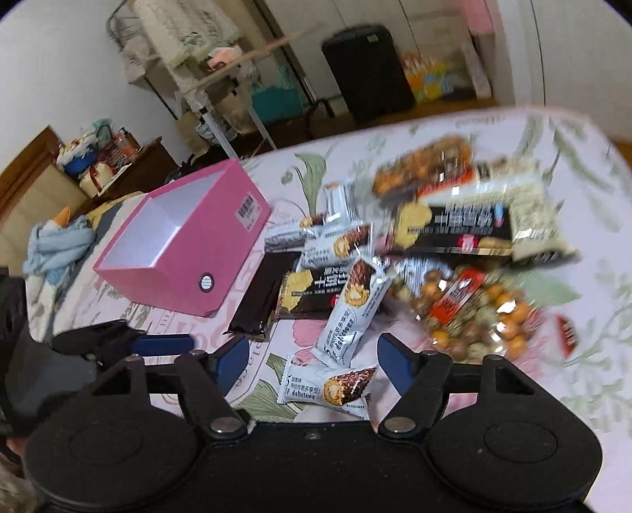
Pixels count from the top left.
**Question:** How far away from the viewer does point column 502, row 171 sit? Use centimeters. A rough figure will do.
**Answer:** About 24 cm.

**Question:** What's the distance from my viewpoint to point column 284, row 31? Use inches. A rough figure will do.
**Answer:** About 50 in from the camera.

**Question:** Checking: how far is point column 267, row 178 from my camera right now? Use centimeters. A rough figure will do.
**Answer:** Close to 54 cm.

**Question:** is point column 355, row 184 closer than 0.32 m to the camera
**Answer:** No.

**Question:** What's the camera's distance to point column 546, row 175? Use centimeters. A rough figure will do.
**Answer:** It's roughly 25 cm from the lens.

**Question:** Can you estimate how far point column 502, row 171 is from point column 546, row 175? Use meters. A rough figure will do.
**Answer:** I'd say 0.09 m.

